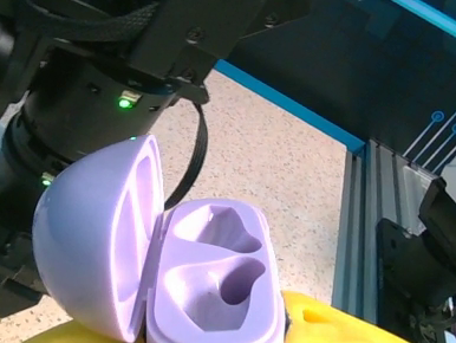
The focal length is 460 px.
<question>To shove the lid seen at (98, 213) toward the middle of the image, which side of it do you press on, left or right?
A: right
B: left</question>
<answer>B</answer>
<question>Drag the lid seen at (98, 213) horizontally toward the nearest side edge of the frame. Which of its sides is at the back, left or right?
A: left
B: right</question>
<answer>B</answer>
